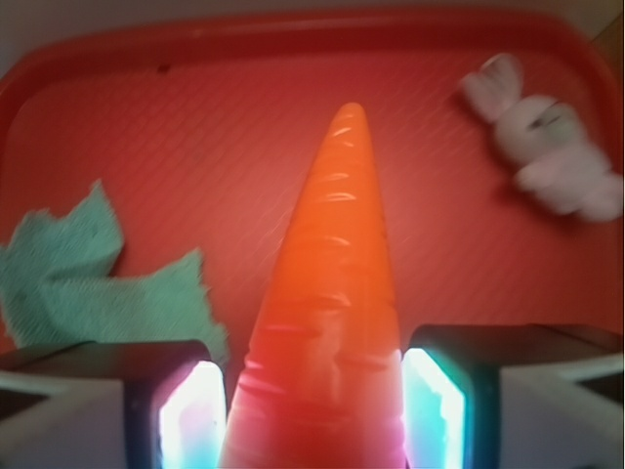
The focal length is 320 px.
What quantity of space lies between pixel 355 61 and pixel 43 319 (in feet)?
0.835

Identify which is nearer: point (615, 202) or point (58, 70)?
point (615, 202)

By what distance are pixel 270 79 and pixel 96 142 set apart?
11.9cm

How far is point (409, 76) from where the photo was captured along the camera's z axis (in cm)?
20.2

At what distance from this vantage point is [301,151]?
19.6cm

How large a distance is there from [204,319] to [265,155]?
10.3cm

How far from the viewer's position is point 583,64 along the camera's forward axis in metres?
0.198

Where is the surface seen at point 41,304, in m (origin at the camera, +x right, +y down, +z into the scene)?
(-0.157, 0.040, 0.187)

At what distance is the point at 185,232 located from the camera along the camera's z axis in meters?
0.191

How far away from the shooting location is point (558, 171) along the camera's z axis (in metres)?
0.171

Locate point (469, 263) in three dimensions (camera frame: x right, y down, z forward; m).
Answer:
(0.102, 0.014, 0.187)

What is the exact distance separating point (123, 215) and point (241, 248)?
0.077m

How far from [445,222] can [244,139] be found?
0.432 feet

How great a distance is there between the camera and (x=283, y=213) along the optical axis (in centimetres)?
19.2

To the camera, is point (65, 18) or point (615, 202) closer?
point (615, 202)

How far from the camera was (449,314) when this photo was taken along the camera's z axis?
18.4cm

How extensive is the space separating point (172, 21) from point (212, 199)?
5.12 inches

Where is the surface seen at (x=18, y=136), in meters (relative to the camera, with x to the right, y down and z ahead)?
(-0.193, -0.071, 0.204)

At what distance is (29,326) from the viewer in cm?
18.6

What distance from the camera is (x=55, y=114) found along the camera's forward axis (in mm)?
203
